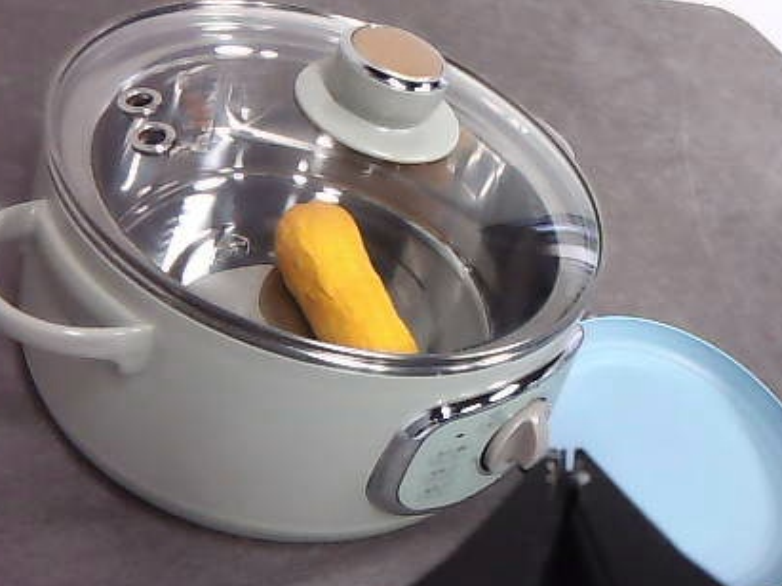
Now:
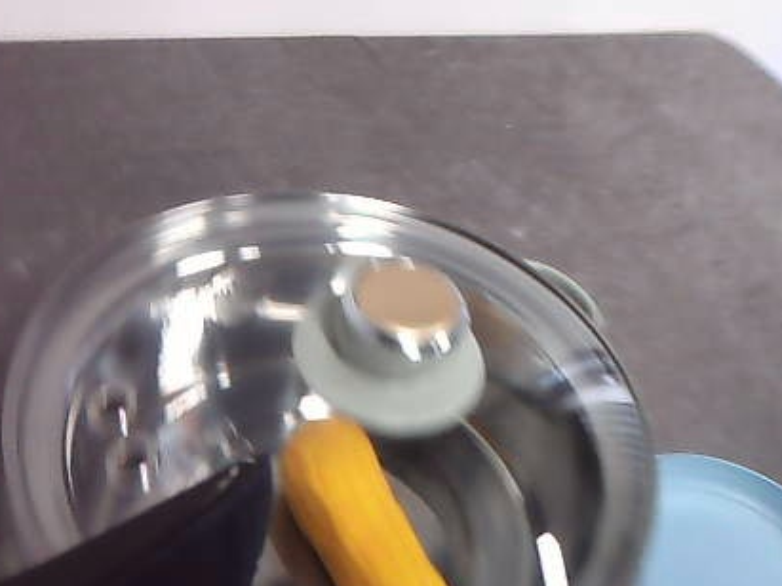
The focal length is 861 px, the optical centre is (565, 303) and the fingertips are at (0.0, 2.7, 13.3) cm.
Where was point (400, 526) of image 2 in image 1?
[375, 282]
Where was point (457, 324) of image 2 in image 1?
[439, 80]
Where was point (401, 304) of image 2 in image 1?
[392, 54]
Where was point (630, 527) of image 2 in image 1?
[573, 301]
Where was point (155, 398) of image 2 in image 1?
[175, 125]
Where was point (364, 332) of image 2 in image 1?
[356, 63]
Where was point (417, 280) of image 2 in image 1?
[408, 43]
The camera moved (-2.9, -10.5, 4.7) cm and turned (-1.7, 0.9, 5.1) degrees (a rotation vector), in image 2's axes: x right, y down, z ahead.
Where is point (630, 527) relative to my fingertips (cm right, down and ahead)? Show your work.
In image 1: (573, 301)
Lens distortion: small
With the camera's turn undone = (573, 301) rotated by (1.7, -0.9, -5.1) degrees = (558, 275)
Parallax in y = 275 - 527 = -252 px
Pixels from centre = 275 - 303 = -28 px
Depth = (focal length * move down - pixels from centre * move ahead) / parallax = (861 * (-10.5) - (-28) * 4.7) / (-252) = (-9040.5 - (-131.6)) / (-252) = -8908.9 / (-252) = 35.4 cm
Right of the camera = (x - centre x) * depth / focal length = (630 - 565) * 35.4 / 861 = 2.7 cm
Down from the camera = (y - centre y) * depth / focal length = (527 - 303) * 35.4 / 861 = 9.2 cm
Offset = (right, down, depth) - fingertips = (2.7, 9.2, 35.4) - (0.0, 2.7, 13.3) = (2.7, 6.5, 22.1) cm
Between the fingers? no
